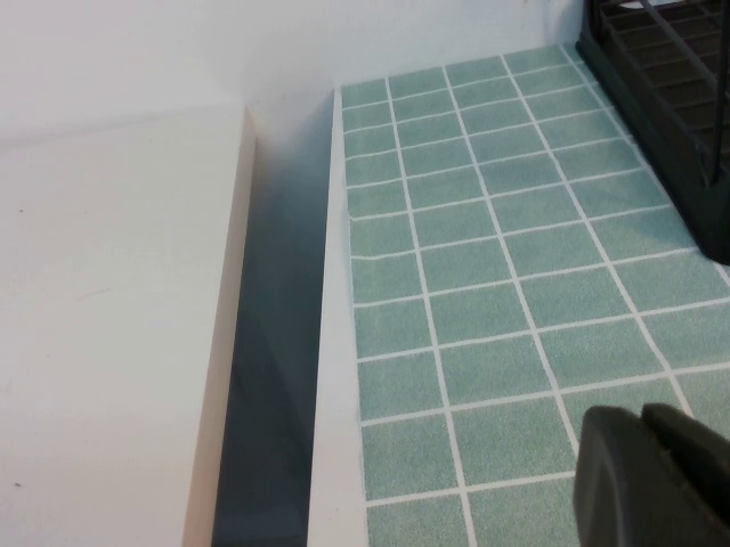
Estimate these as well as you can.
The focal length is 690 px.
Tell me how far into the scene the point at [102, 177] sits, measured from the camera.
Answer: Close to 562mm.
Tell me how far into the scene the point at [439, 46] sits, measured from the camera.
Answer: Close to 596mm.
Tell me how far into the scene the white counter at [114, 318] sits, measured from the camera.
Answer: Close to 426mm.
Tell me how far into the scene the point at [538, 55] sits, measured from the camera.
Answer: Close to 608mm.
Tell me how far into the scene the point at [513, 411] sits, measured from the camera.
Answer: Close to 336mm.
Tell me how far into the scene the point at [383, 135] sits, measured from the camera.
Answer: Close to 551mm.
